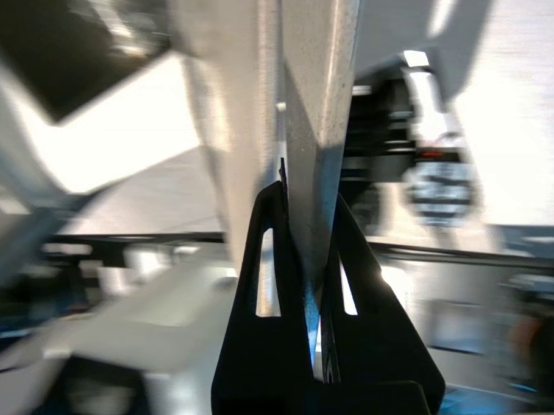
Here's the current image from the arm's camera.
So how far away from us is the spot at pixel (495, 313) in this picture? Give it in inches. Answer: The spot at pixel (495, 313) sits about 17.4 inches away.
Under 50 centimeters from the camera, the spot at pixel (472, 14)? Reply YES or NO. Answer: YES
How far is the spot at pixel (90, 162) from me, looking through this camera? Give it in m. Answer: Its depth is about 0.556 meters.
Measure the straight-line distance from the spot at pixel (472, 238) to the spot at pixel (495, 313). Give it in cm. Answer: I get 9.1 centimeters.
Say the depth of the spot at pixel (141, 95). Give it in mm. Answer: Roughly 471 millimeters from the viewpoint.
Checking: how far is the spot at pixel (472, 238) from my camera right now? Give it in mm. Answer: Roughly 435 millimeters.
